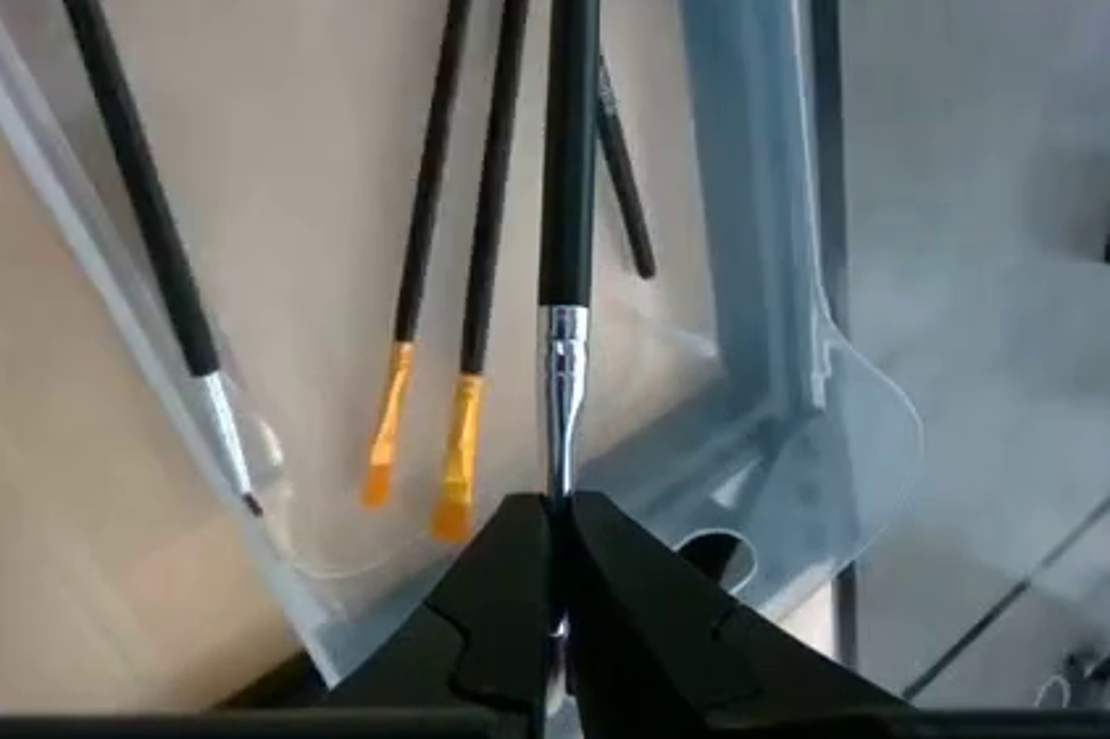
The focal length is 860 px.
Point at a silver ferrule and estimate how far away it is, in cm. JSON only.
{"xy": [561, 319], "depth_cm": 10.4}
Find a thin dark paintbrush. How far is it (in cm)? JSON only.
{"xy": [159, 230], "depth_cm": 16.1}
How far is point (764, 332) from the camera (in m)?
0.258
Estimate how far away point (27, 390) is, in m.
0.165
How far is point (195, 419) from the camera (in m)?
0.183
